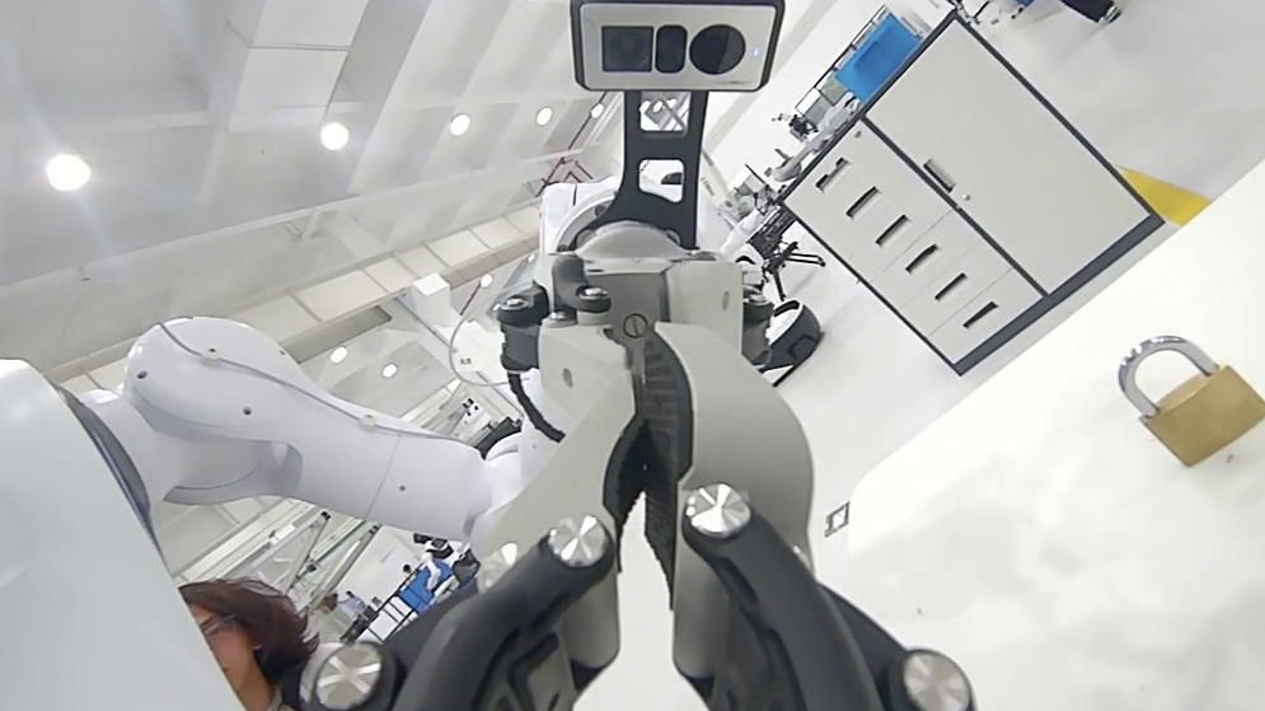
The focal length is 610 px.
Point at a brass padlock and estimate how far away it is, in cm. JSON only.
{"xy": [1205, 410], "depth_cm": 27.4}
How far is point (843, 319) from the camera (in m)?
3.95
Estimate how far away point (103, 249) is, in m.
3.38
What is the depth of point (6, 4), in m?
2.21
